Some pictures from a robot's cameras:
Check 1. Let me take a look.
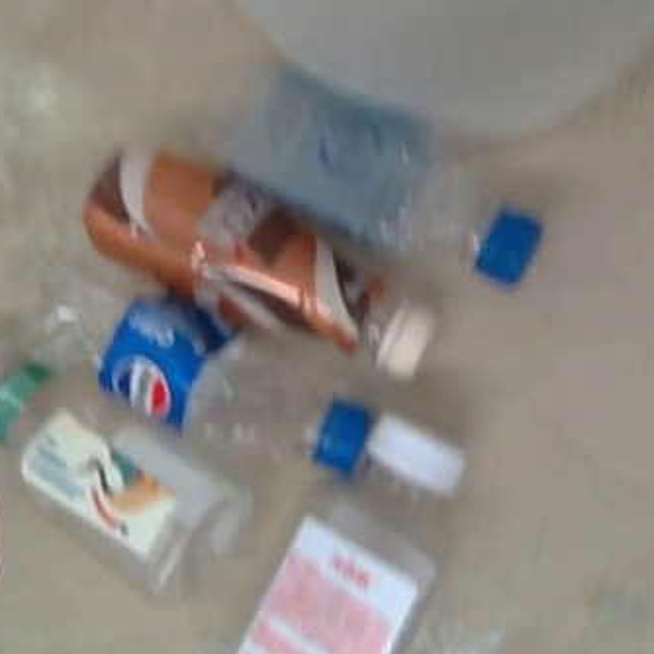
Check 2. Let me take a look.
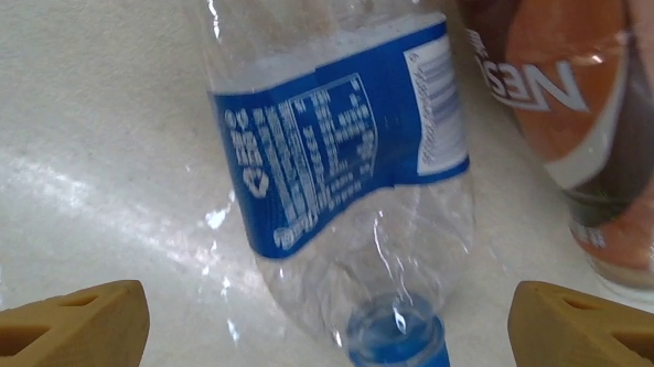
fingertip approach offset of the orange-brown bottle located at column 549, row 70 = 21 mm.
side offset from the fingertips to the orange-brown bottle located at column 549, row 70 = 47 mm right.
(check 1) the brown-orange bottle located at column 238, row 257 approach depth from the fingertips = 220 mm.
